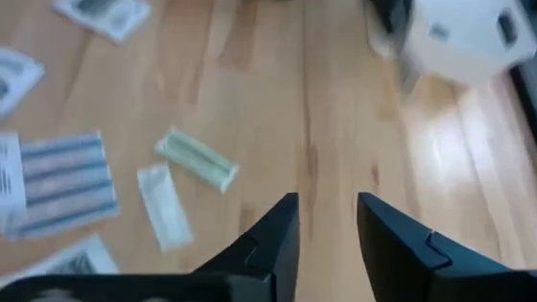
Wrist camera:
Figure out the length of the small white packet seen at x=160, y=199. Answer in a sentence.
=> That's around 6 cm.
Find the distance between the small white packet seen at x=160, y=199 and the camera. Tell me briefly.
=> Somewhere near 22 cm.
